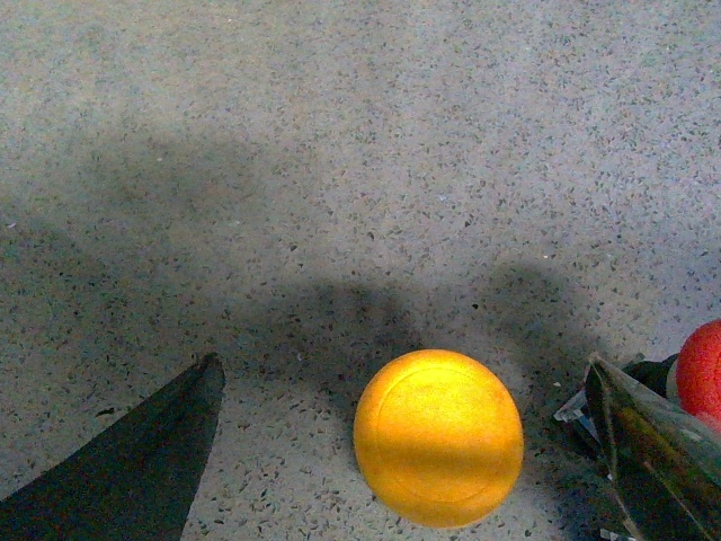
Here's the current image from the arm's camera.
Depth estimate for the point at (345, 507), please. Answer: Approx. 15.8cm
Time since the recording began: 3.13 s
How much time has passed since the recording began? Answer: 3.13 seconds
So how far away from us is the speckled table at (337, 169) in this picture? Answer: Approx. 22.2cm
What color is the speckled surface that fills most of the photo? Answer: The speckled surface is gray.
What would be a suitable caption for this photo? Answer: A gripper's dark fingers reach over a speckled surface with brightly colored objects on it.
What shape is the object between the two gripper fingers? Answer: It is round, like a disc or dome.
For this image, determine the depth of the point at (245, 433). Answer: Approx. 16.9cm
